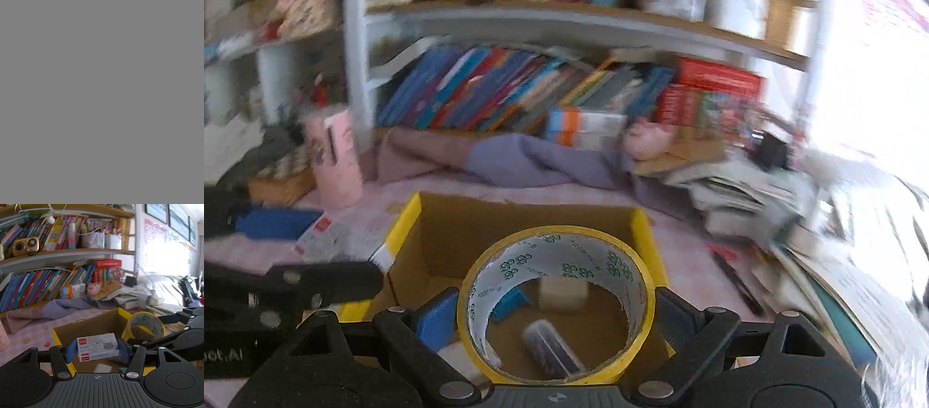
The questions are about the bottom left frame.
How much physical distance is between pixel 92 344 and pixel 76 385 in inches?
3.50

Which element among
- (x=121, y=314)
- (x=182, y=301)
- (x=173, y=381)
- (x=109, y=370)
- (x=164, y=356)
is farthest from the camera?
(x=182, y=301)

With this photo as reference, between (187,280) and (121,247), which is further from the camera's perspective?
(187,280)

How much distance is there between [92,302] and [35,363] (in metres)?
0.640

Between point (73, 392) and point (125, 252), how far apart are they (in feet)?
2.750

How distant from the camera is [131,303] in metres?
0.633

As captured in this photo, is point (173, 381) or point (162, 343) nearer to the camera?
point (173, 381)

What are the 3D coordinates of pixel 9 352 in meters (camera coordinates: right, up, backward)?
(-0.358, -0.177, -0.322)

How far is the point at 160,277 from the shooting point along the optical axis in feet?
4.363

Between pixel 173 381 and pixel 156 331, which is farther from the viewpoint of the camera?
pixel 156 331

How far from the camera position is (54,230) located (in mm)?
528

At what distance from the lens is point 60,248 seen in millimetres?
595

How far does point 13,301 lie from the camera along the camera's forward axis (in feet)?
1.777

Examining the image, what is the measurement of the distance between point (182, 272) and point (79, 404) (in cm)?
258.5

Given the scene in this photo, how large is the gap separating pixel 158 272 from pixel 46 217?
4.884 feet

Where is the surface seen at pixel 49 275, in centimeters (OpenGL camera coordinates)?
(-30.0, 18.0, -62.3)

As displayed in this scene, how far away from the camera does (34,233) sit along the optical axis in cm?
47.7

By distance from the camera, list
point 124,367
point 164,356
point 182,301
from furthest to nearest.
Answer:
point 182,301
point 124,367
point 164,356

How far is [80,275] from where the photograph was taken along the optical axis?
2.389ft

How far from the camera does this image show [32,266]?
2.266 ft

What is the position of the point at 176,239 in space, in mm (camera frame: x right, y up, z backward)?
(1295, 1162, -1481)

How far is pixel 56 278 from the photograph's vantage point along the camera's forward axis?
0.650 meters

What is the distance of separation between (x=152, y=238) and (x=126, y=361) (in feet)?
5.148
